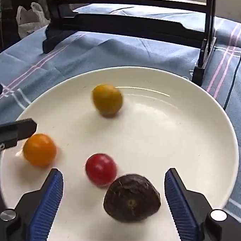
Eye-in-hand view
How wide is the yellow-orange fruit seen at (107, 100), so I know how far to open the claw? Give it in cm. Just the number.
4
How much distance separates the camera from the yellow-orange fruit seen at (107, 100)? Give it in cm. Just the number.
27
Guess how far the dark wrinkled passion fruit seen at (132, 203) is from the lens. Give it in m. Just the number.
0.17
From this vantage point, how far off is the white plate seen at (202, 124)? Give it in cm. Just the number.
24
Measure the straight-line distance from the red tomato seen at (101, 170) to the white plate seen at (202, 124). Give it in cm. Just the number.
13
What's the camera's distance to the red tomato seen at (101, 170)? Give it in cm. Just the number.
20
